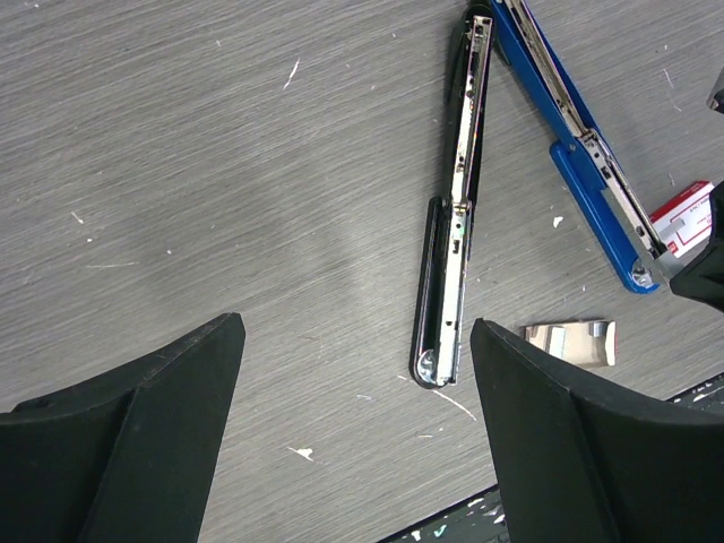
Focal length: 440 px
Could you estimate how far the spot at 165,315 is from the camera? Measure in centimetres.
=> Roughly 33.1 cm.
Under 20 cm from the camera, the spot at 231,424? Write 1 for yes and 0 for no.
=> 0
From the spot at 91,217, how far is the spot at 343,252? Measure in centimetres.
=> The distance is about 18.5 cm.
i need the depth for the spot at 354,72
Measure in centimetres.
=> Roughly 33.4 cm from the viewpoint.
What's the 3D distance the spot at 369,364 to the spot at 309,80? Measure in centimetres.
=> Looks like 22.3 cm.
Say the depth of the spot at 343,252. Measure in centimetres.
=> Estimated at 34.5 cm.
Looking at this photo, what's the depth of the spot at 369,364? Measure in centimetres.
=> 35.6 cm or so.
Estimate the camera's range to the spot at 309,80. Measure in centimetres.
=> Its depth is about 33.0 cm.
